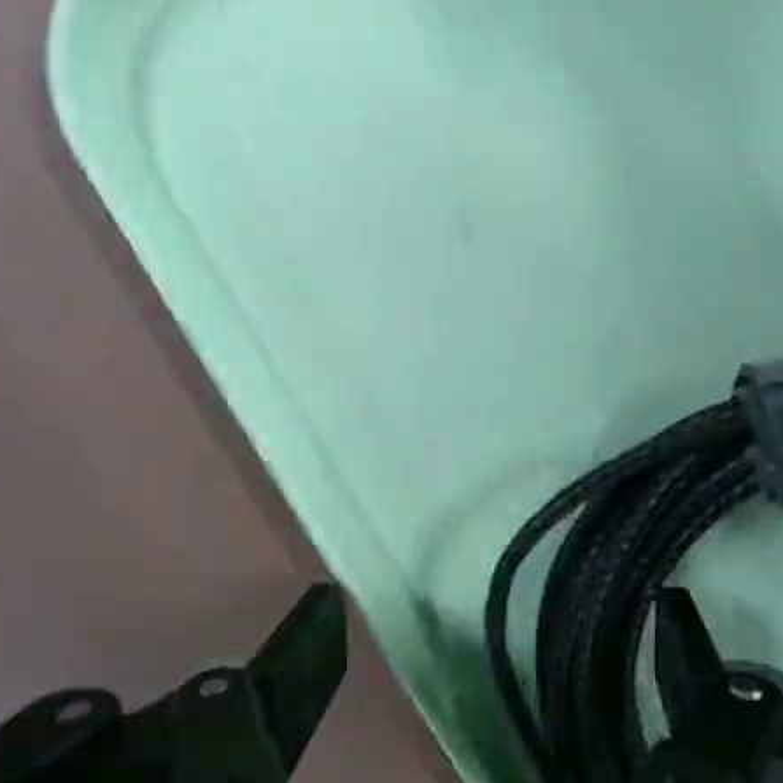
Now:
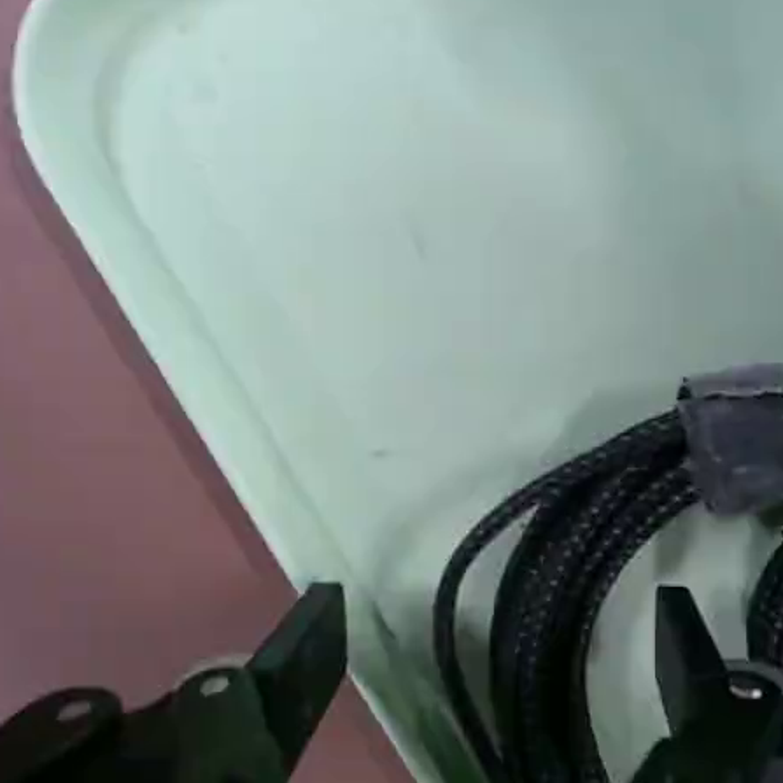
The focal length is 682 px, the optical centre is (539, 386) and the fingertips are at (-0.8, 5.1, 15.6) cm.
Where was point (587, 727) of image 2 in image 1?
[636, 725]
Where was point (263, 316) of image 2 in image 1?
[304, 305]
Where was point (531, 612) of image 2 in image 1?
[584, 607]
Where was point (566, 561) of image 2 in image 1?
[623, 553]
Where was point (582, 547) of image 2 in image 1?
[639, 540]
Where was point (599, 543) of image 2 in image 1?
[656, 536]
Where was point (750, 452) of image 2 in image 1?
out of view
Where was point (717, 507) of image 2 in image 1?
[781, 496]
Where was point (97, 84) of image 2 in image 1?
[130, 69]
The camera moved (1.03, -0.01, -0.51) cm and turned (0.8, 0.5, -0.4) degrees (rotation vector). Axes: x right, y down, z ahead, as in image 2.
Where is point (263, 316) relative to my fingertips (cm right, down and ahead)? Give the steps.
Same point in image 1: (304, 305)
Lens distortion: small
Without the rotation = (304, 305) rotated by (-0.8, -0.5, 0.4) degrees = (298, 313)
Parallax in x = 298 - 263 = 35 px
Pixels from centre = 298 - 539 = -241 px
Depth = (focal length * move right - pixels from centre * move ahead) / parallax = (682 * 1.03 - (-241) * (-0.51)) / 35 = (702.46 - 122.91) / 35 = 579.55 / 35 = 16.6 cm
Right of the camera = (x - centre x) * depth / focal length = (263 - 539) * 16.6 / 682 = -6.7 cm
Down from the camera = (y - centre y) * depth / focal length = (316 - 386) * 16.6 / 682 = -1.7 cm
From the fingertips = (right, down, depth) - fingertips = (-6.7, -1.7, 16.6) - (-0.8, 5.1, 15.6) = (-5.9, -6.8, 1.0) cm
Between the fingers? no
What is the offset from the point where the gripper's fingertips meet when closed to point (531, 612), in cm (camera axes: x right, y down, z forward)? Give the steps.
Same point in image 1: (584, 607)
Lens distortion: small
Without the rotation = (584, 607) rotated by (-0.8, -0.5, 0.4) degrees = (577, 618)
Parallax in x = 577 - 531 = 46 px
Pixels from centre = 577 - 539 = 38 px
Depth = (focal length * move right - pixels from centre * move ahead) / parallax = (682 * 1.03 - 38 * (-0.51)) / 46 = (702.46 - (-19.38)) / 46 = 721.84 / 46 = 15.7 cm
Right of the camera = (x - centre x) * depth / focal length = (531 - 539) * 15.7 / 682 = -0.2 cm
Down from the camera = (y - centre y) * depth / focal length = (612 - 386) * 15.7 / 682 = 5.2 cm
From the fingertips = (right, down, depth) - fingertips = (-0.2, 5.2, 15.7) - (-0.8, 5.1, 15.6) = (0.6, 0.1, 0.1) cm
Between the fingers? yes
